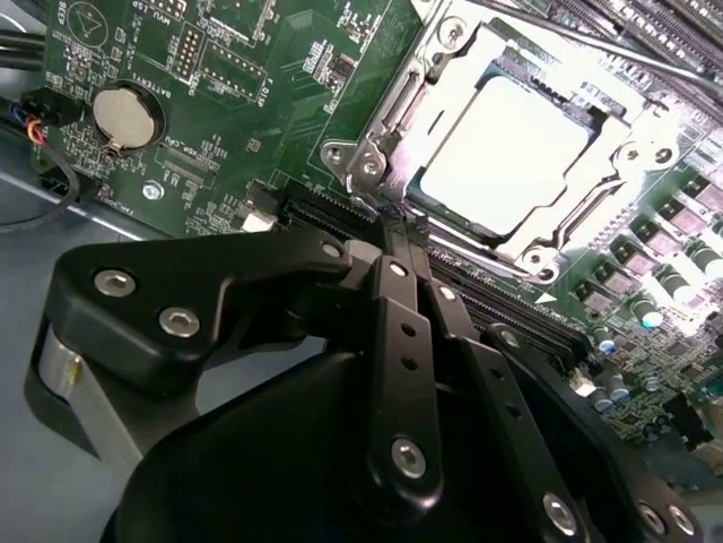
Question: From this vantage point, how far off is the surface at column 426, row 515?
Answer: 63 mm.

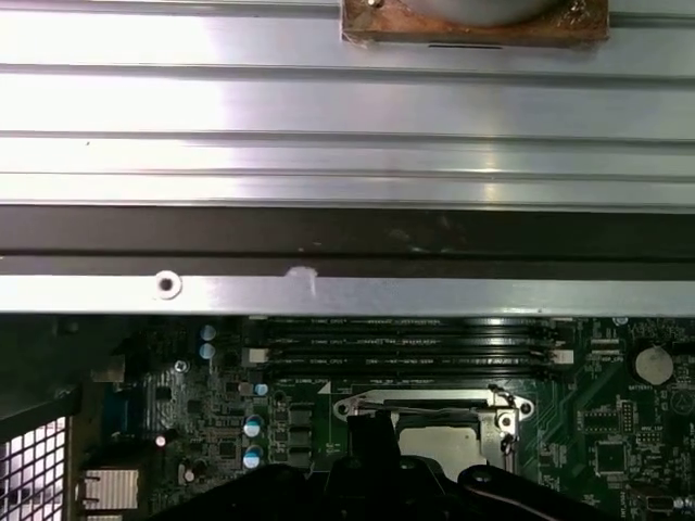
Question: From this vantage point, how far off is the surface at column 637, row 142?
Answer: 261 mm.

